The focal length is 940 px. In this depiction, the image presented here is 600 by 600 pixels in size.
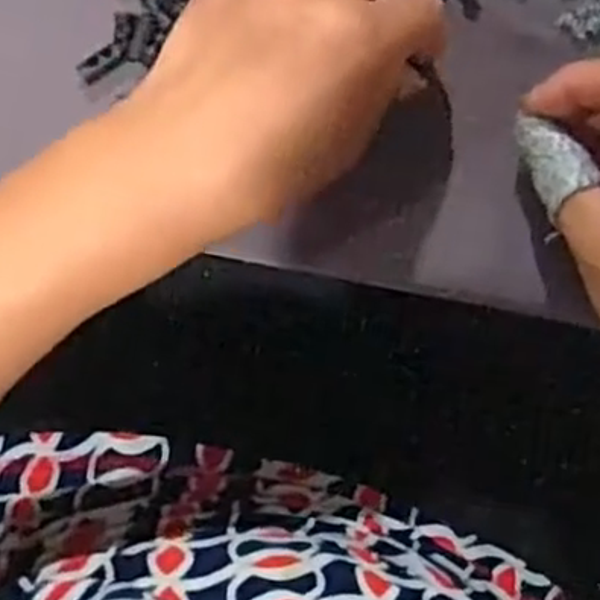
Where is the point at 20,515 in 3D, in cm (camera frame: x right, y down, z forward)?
(-12.4, 9.6, 44.4)

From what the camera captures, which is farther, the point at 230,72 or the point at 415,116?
the point at 415,116

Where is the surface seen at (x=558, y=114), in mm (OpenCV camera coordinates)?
(96, -69, 342)

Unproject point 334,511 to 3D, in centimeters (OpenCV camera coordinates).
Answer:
(1.7, 9.8, 44.2)

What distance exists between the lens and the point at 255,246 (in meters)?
0.37

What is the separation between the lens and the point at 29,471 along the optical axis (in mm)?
457

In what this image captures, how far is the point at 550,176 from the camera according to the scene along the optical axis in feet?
1.11

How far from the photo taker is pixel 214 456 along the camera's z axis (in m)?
0.47

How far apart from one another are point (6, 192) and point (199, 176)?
63 millimetres

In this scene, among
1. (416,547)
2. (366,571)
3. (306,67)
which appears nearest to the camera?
(306,67)

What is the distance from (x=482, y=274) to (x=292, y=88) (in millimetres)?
120

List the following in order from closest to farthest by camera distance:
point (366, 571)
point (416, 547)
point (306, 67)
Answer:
point (306, 67) < point (366, 571) < point (416, 547)

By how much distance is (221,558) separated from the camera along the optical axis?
1.202ft

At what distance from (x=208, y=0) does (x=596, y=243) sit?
0.16m

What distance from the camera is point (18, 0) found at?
563 millimetres

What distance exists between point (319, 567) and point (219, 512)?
72 millimetres

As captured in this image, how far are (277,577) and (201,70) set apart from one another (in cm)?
18.4

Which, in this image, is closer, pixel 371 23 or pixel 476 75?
pixel 371 23

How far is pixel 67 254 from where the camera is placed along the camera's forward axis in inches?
12.22

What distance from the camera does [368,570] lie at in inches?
14.61

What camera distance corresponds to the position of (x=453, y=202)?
376mm

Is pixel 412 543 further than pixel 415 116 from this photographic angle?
Yes

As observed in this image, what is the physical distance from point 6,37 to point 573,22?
1.126ft
